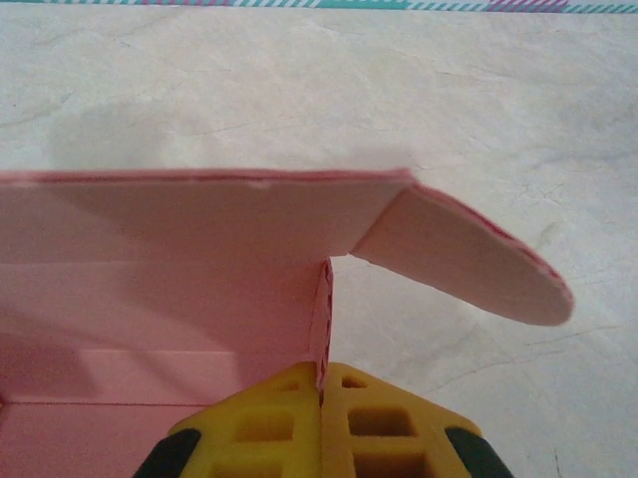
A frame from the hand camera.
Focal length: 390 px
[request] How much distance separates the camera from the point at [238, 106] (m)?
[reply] Looks like 0.290 meters.
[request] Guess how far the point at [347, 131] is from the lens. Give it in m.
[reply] It's about 0.284 meters away.
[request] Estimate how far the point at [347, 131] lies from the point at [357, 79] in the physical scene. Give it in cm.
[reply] Estimated: 6.0 centimeters.
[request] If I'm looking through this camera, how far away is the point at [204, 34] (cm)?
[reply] I'd say 33.0 centimeters.
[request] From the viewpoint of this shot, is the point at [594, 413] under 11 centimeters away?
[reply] no
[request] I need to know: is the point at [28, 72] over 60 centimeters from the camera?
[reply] no
